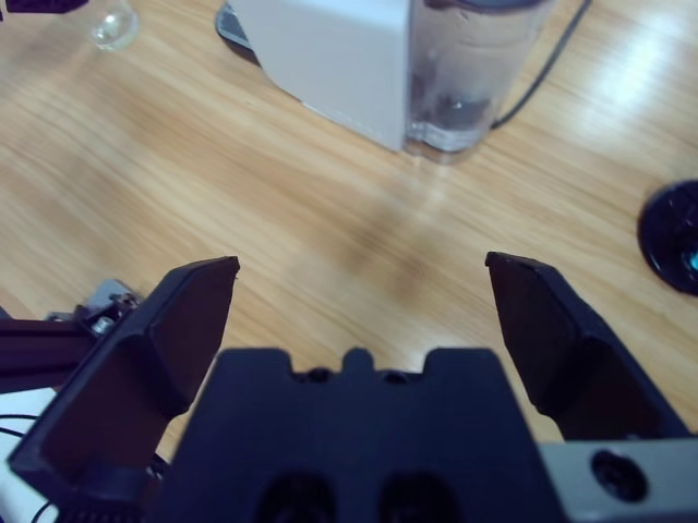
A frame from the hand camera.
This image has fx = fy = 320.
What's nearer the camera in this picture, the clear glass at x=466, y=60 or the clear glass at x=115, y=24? clear glass at x=466, y=60
